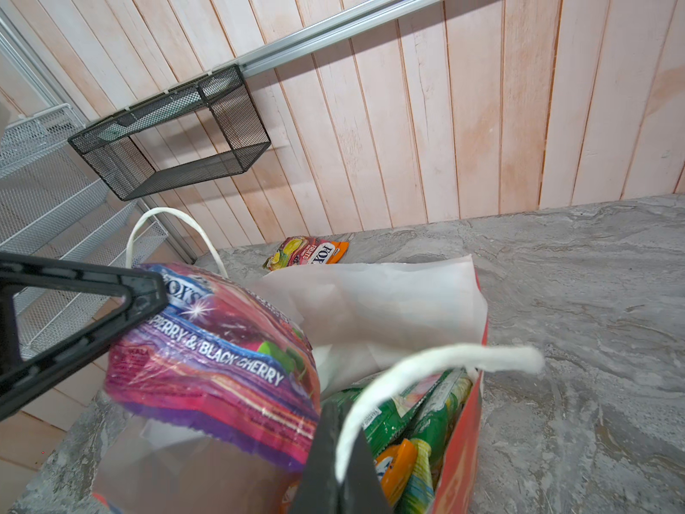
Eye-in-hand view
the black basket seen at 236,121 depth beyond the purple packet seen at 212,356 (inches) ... 17.9
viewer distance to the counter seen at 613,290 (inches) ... 15.9
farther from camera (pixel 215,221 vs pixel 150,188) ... pixel 215,221
